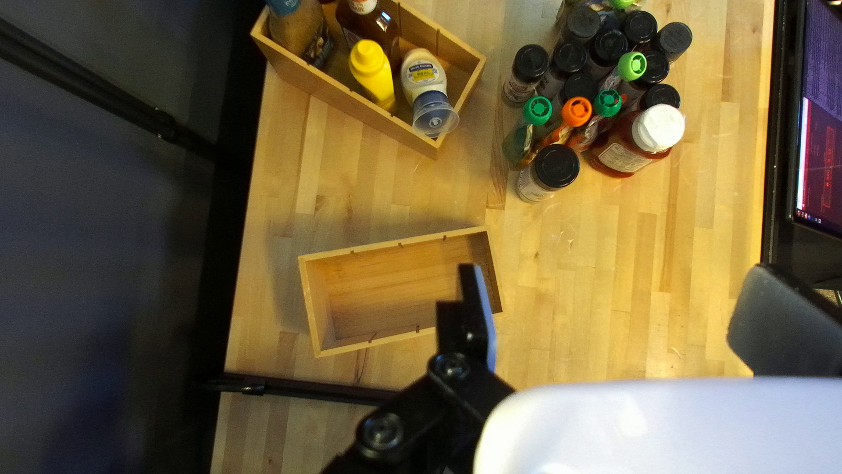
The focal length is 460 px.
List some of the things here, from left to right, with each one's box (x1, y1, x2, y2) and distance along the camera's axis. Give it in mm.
1. wooden box with bottles: [251, 0, 486, 159], 676 mm
2. brown sauce bottle: [267, 0, 334, 69], 567 mm
3. empty wooden box: [299, 227, 502, 356], 669 mm
4. brown sauce bottle: [336, 0, 401, 75], 557 mm
5. yellow mustard bottle: [349, 40, 396, 114], 548 mm
6. mayonnaise bottle: [401, 48, 459, 138], 621 mm
7. black-capped spice jar: [503, 44, 549, 104], 592 mm
8. orange-capped sauce bottle: [514, 97, 592, 169], 536 mm
9. black-capped spice jar: [516, 144, 580, 202], 562 mm
10. black-capped spice jar: [534, 72, 599, 138], 590 mm
11. black-capped spice jar: [535, 41, 587, 98], 592 mm
12. black-capped spice jar: [560, 5, 601, 44], 589 mm
13. black-capped spice jar: [586, 29, 630, 82], 594 mm
14. ketchup bottle with white cap: [590, 104, 685, 178], 556 mm
15. black-capped spice jar: [618, 50, 670, 108], 588 mm
16. black-capped spice jar: [621, 10, 658, 49], 592 mm
17. black-capped spice jar: [638, 83, 681, 110], 590 mm
18. black-capped spice jar: [651, 22, 692, 63], 588 mm
19. computer monitor: [790, 0, 842, 237], 699 mm

